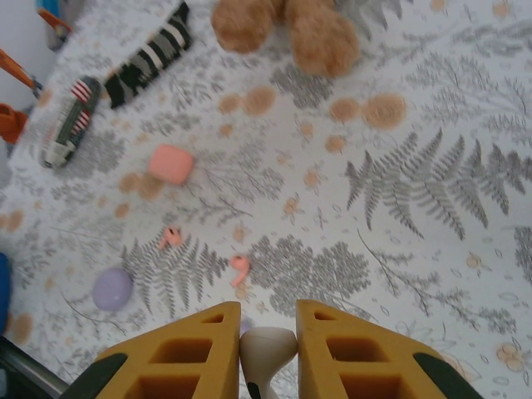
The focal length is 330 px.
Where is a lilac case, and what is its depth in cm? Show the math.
Position in the image: (112, 288)
Edges: (107, 310), (117, 268)
Span in the image = √((117 − 107)² + (310 − 268)²) = 43 px
Real span ≈ 4.8 cm
Distance from the camera = focal length × real span / span in the image = 330 × 4.8 / 43 = 36.8 cm
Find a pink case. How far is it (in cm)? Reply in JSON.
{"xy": [170, 162], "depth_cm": 39.3}
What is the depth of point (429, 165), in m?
0.290
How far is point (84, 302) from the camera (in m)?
0.408
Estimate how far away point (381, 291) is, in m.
0.274
